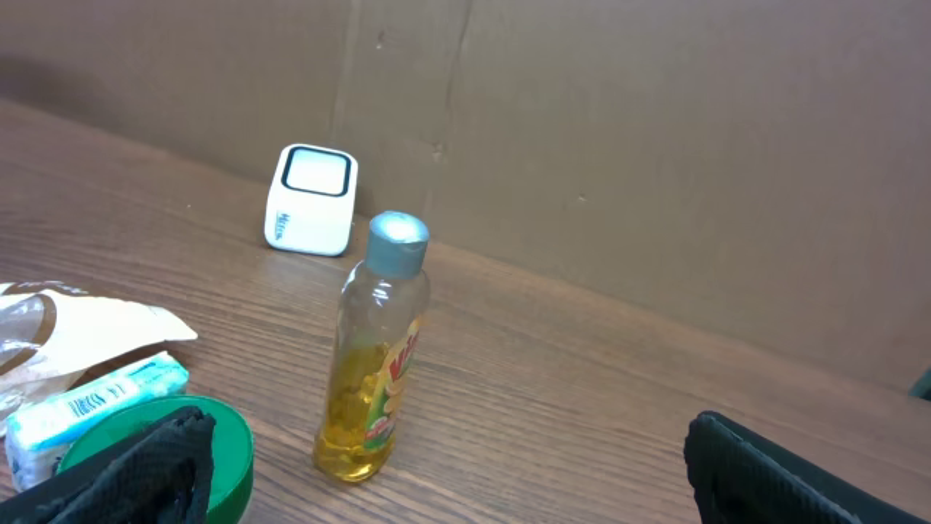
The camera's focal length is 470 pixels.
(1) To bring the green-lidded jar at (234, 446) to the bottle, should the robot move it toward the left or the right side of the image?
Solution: right
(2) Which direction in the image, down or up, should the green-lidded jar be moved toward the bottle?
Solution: up
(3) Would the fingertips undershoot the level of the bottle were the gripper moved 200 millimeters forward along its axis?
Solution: no
